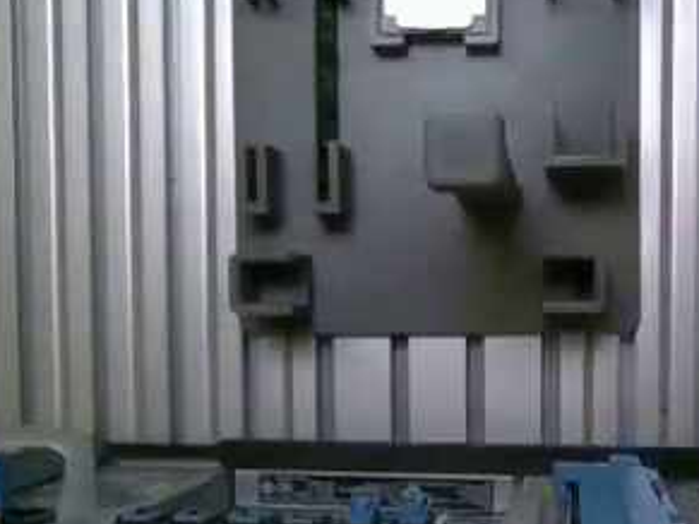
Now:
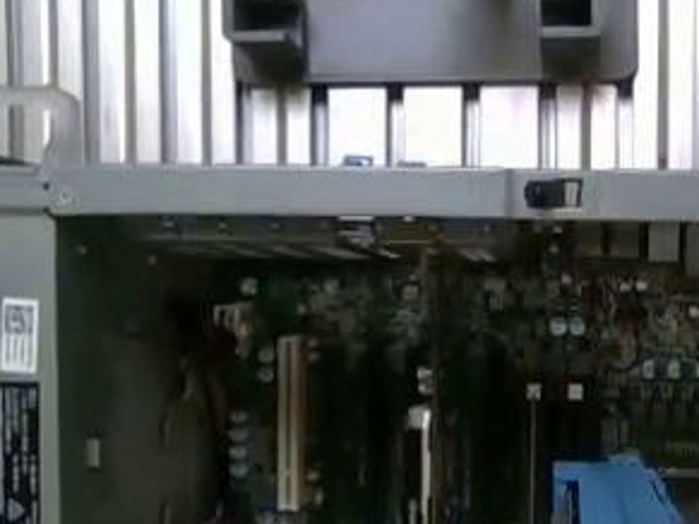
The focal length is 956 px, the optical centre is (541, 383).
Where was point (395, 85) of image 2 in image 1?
[399, 335]
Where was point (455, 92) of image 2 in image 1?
[458, 340]
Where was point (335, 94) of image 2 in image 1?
[340, 342]
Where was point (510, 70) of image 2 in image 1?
[513, 324]
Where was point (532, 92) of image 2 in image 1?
[535, 339]
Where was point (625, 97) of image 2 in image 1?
[627, 344]
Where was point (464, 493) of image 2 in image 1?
out of view
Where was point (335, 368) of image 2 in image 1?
out of view
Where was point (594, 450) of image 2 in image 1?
out of view
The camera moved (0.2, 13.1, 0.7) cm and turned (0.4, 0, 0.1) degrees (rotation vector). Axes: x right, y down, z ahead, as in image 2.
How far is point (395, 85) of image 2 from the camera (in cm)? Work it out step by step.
Same point in image 1: (399, 335)
Lens distortion: small
Without the rotation = (399, 335) rotated by (-0.4, 0, -0.1) degrees = (399, 342)
Parallax in y = 342 - 85 = 257 px
Pixels from centre = 342 - 383 = -41 px
Depth = (focal length * move down - pixels from centre * move ahead) / parallax = (956 * 13.1 - (-41) * 0.7) / 257 = (12523.6 - (-28.7)) / 257 = 12552.3 / 257 = 48.8 cm
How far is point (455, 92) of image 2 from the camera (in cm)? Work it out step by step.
Same point in image 1: (458, 340)
Lens distortion: small
Without the rotation = (458, 340) rotated by (-0.4, 0, -0.1) degrees = (458, 347)
Parallax in y = 347 - 92 = 255 px
Pixels from centre = 347 - 383 = -36 px
Depth = (focal length * move down - pixels from centre * move ahead) / parallax = (956 * 13.1 - (-36) * 0.7) / 255 = (12523.6 - (-25.2)) / 255 = 12548.8 / 255 = 49.2 cm
